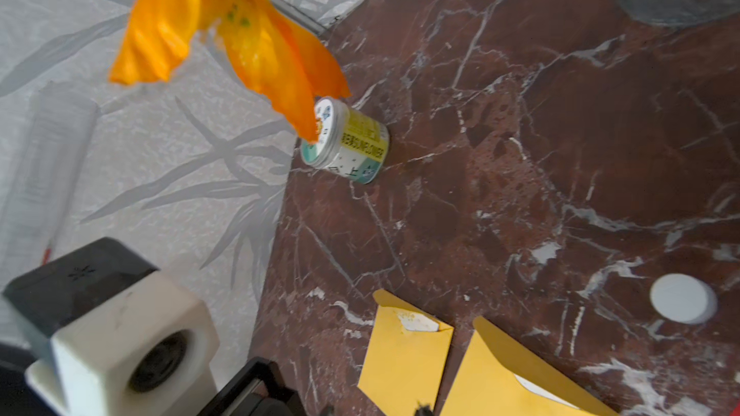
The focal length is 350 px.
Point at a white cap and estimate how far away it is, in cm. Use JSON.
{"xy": [683, 299], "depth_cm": 18.2}
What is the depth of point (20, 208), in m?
0.52
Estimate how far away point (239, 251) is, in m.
0.71
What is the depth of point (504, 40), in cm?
33.9
